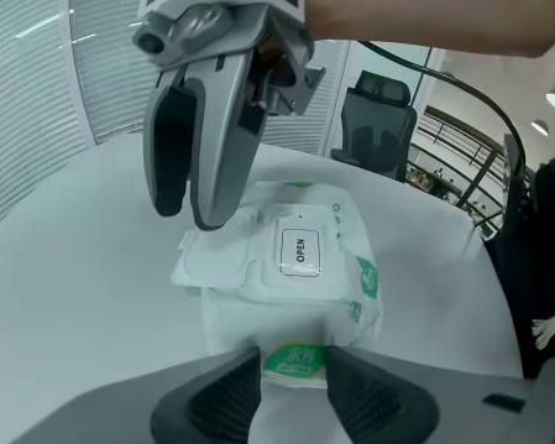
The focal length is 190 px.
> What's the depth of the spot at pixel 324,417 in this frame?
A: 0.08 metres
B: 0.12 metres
A
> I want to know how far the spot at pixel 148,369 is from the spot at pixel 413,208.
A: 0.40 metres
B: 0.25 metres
A
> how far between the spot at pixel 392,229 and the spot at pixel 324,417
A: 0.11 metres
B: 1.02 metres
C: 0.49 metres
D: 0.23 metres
D
